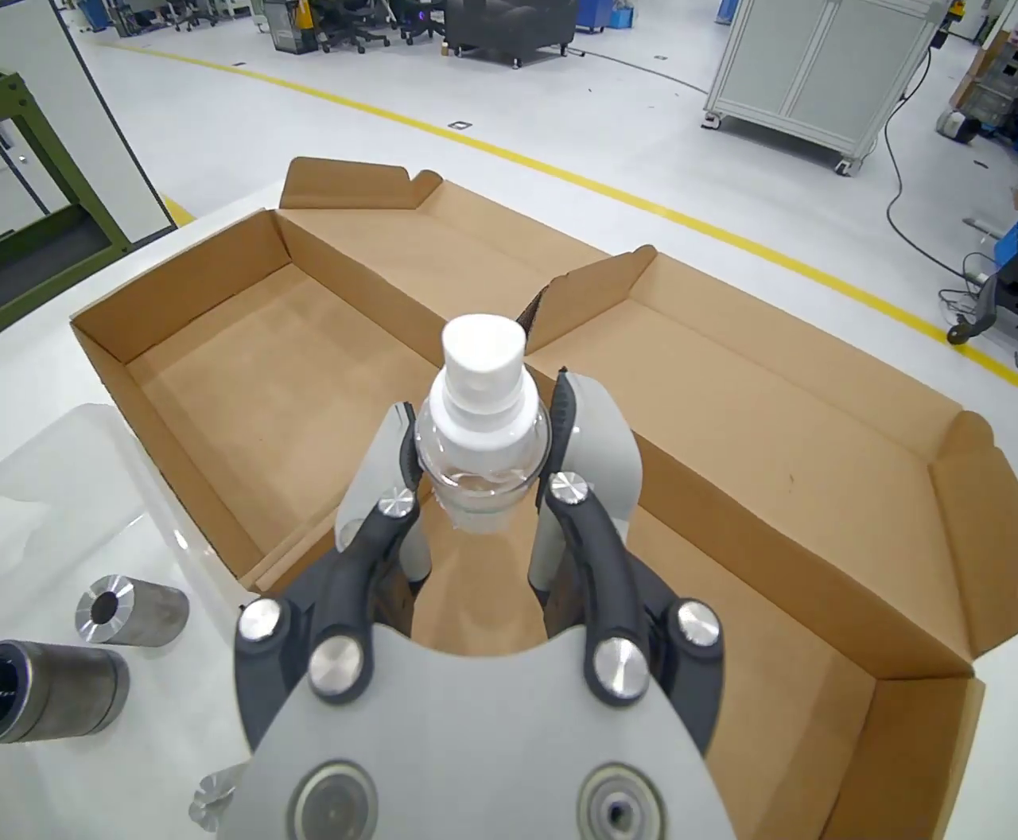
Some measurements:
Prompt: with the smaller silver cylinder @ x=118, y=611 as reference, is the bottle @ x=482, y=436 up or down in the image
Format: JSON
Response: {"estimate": "up"}

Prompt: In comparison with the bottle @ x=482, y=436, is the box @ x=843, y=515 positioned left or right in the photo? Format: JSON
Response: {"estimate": "right"}

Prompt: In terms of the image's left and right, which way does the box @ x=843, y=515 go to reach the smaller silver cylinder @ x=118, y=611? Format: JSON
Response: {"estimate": "left"}

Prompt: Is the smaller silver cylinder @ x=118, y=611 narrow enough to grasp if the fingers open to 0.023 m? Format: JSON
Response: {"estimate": false}

